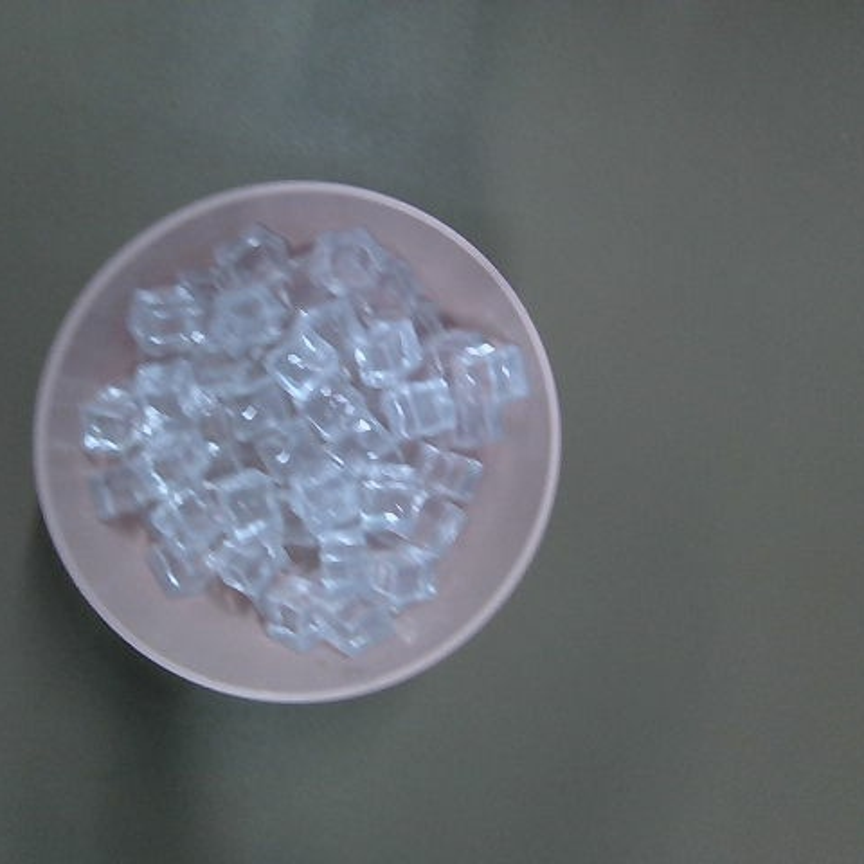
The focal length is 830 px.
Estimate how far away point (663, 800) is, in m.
0.452
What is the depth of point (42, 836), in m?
0.408
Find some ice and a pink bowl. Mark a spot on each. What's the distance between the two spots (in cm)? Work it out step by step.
Ice: pixel (416, 409), depth: about 35.6 cm
Pink bowl: pixel (207, 639), depth: about 34.7 cm
Gap in the image plane: about 13.0 cm
Depth gap = 35.6 - 34.7 = 0.9 cm
Total distance = sqrt(gap in the image plane^2 + depth gap^2) = sqrt(13.0^2 + 0.9^2) = 13.0 cm
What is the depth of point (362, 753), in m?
0.428
